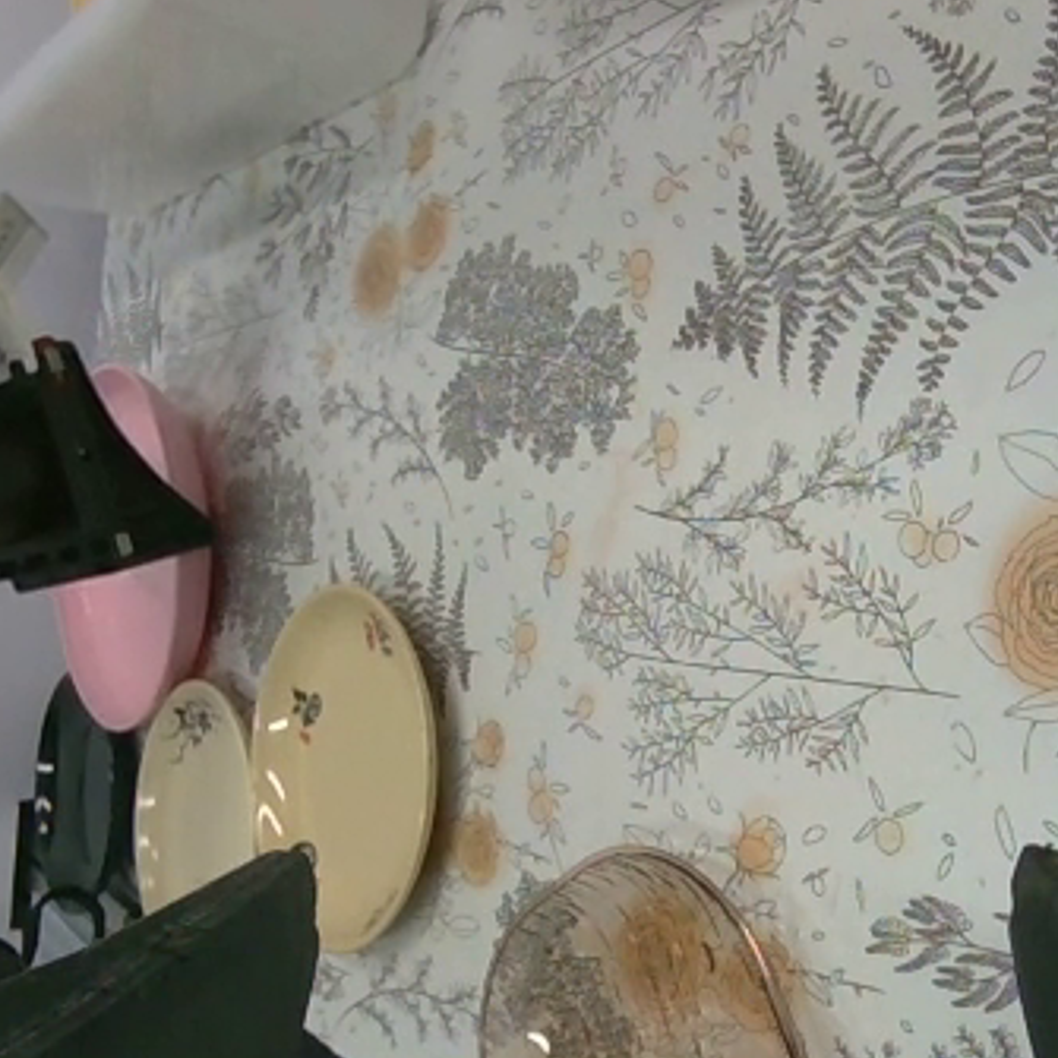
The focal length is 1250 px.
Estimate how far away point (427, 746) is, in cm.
46.8
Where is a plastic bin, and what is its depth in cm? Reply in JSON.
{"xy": [206, 52], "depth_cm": 46.8}
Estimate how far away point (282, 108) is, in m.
0.55
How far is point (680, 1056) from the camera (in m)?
0.38
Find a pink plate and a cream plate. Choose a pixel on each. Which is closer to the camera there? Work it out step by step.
Pink plate: pixel (127, 623), depth ≈ 70.8 cm
Cream plate: pixel (345, 709), depth ≈ 53.3 cm
Comparison: 53.3 < 70.8
Closer: cream plate
